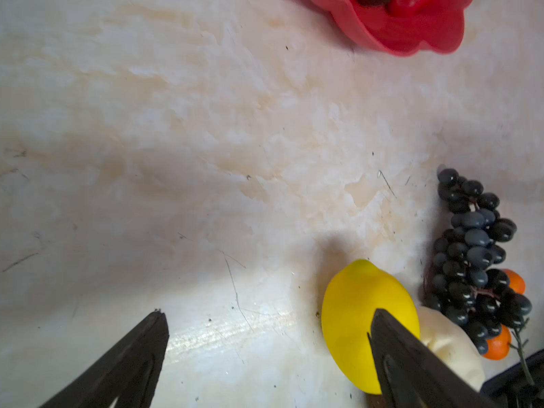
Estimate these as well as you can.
Question: Sideways move to line up with the lemon at [353, 317], please. Answer in meters.
Answer: 0.060 right

Question: I need the approach-axis distance from the fingertips to the lemon at [353, 317]. Answer in meters.
Answer: 0.042

